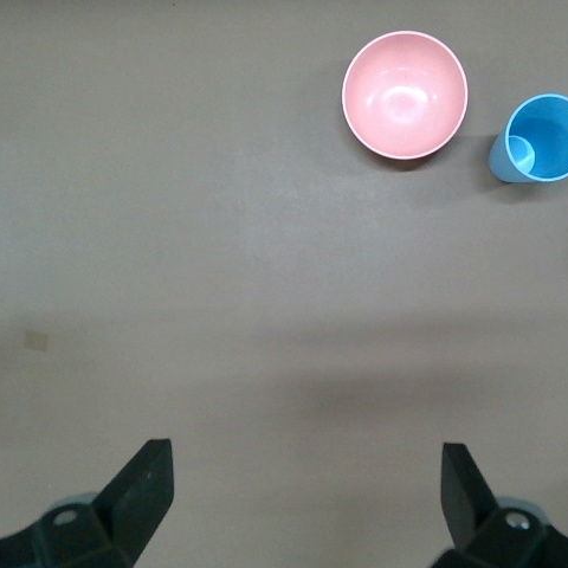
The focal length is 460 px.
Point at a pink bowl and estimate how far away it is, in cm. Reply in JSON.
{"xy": [405, 95], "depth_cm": 53.4}
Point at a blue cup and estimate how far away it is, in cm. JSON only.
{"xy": [542, 140], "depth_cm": 51.6}
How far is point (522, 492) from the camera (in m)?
0.579
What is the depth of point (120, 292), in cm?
57.5
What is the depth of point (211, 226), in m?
0.565
